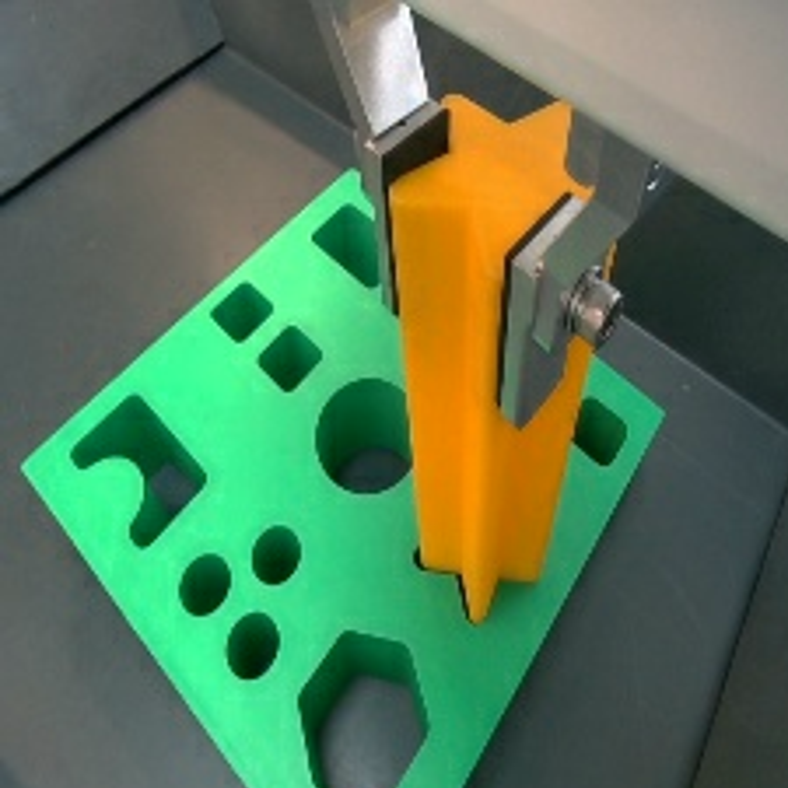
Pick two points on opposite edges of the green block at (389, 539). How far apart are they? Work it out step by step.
Real span: about 23.0 cm
Edges: (188, 317), (518, 680)
Span in pixels = sqrt((518 - 188)^2 + (680 - 317)^2) = 491 px
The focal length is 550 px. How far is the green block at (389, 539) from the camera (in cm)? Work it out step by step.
Depth = focal length * real span / span in pixels = 550 * 23.0 / 491 = 25.8 cm
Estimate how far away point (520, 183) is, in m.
0.129
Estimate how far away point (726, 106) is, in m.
0.068
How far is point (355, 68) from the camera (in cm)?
12.2
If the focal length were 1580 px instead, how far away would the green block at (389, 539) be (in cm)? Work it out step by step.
Depth = focal length * real span / span in pixels = 1580 * 23.0 / 491 = 74.0 cm
